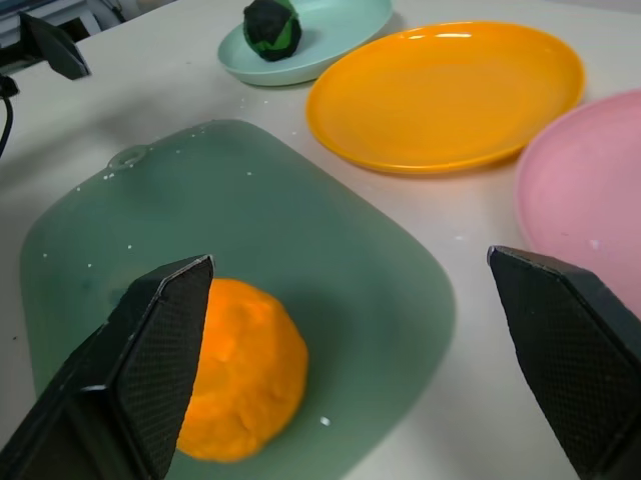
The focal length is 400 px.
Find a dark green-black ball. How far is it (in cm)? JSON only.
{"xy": [272, 30], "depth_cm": 40.3}
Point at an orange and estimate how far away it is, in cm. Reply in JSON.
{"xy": [252, 367], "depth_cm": 13.8}
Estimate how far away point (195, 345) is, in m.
0.085
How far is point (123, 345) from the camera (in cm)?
6.1
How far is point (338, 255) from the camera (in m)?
0.228
